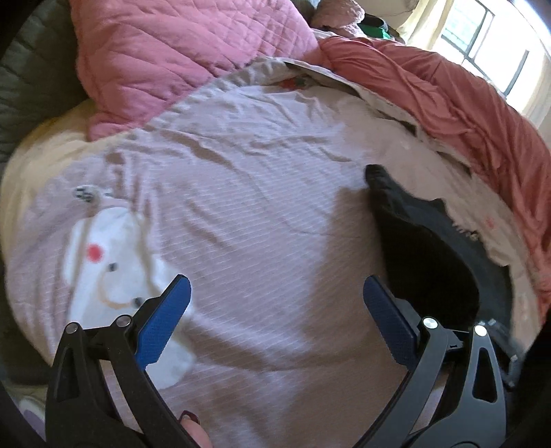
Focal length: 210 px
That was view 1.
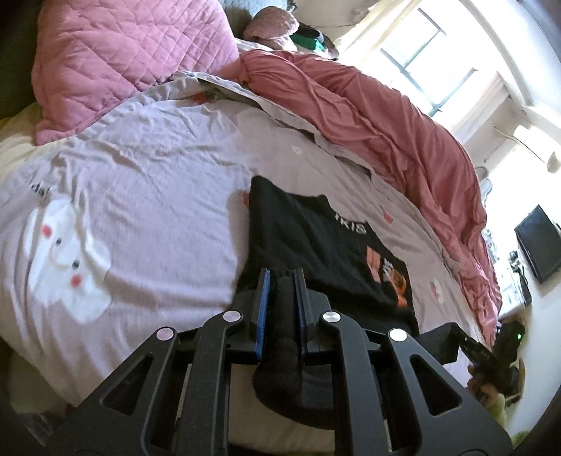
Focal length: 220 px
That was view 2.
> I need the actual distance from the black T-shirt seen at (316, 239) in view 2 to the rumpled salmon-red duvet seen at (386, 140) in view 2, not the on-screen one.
55.6 cm
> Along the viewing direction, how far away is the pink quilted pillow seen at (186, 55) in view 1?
23.9 cm
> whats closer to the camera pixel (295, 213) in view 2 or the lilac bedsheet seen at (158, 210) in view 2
The lilac bedsheet seen at (158, 210) in view 2
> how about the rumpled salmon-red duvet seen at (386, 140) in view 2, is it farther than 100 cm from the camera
No
